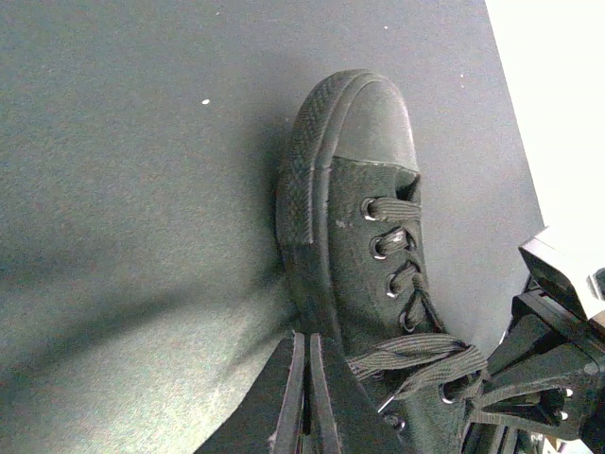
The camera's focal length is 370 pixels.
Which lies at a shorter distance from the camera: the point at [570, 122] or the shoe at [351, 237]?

The shoe at [351, 237]

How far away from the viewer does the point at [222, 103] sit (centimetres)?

~16.0 cm

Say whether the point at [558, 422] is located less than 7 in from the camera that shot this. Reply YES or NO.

NO

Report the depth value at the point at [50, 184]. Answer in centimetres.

~10.9 cm

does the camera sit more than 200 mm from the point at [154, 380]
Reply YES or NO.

NO

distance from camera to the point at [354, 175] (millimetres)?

~151 mm

